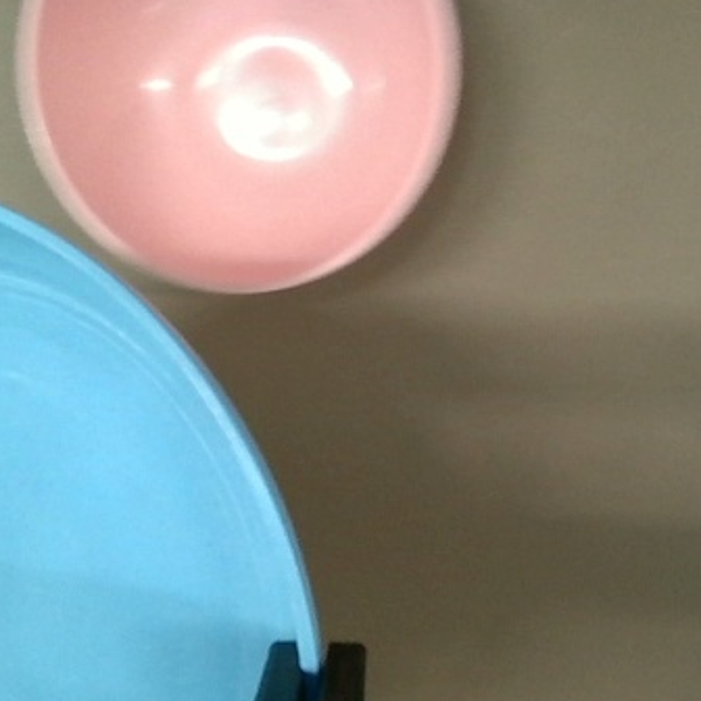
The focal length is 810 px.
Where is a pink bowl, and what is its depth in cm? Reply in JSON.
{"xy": [240, 61], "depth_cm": 28.1}
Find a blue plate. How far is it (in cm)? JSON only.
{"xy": [1, 547], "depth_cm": 17.5}
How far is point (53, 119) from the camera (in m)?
0.255
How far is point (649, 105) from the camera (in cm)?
28.5
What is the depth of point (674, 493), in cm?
31.2
